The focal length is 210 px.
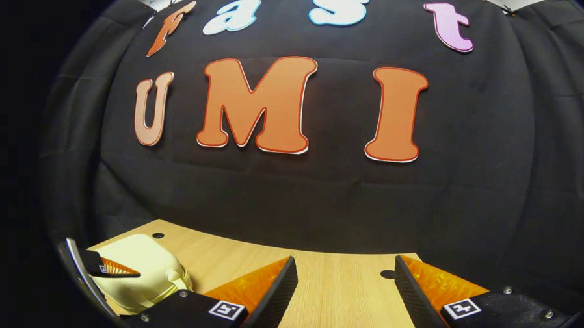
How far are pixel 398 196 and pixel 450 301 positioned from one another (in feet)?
1.82

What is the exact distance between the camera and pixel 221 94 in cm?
58.8

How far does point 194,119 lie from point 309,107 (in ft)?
1.25

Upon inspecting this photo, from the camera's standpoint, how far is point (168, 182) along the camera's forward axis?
70.0 cm

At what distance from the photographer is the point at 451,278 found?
3.04 inches

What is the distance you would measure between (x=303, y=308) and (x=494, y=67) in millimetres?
1036

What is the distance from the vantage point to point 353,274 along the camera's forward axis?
52.0cm

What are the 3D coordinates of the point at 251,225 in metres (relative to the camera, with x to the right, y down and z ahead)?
(-0.146, 0.231, 0.675)

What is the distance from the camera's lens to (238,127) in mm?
594

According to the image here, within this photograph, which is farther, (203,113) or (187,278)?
(203,113)

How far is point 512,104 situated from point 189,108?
1128 millimetres

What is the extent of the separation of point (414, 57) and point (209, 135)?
0.67 meters

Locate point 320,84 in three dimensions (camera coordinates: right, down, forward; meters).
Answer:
(0.067, -0.248, 0.532)

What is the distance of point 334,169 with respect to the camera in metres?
0.57

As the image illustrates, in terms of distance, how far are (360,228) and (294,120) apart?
42.0 cm

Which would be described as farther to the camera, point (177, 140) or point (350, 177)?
point (177, 140)

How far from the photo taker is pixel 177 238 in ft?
2.23

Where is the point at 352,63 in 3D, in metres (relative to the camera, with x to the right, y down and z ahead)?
(0.150, -0.319, 0.505)

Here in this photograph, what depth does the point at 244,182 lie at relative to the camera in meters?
0.64

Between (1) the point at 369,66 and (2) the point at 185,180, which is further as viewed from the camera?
(2) the point at 185,180

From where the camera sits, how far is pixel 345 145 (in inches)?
21.78
